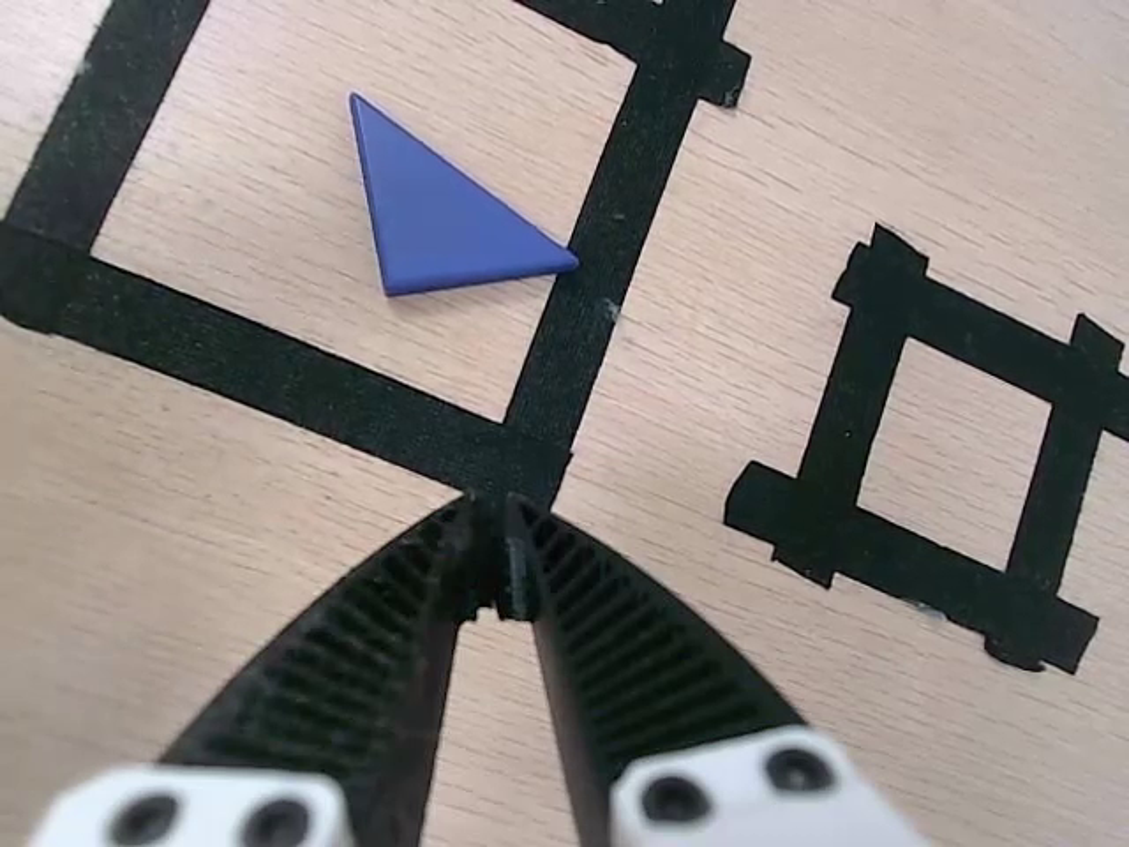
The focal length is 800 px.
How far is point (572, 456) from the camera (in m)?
0.199
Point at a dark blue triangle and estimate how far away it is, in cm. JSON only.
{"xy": [443, 212], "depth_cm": 18.9}
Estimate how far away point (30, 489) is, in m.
0.172
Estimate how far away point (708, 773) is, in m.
0.077
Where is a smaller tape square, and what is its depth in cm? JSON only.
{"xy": [935, 443], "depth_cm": 22.2}
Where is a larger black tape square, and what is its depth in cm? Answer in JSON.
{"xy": [267, 362], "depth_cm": 18.5}
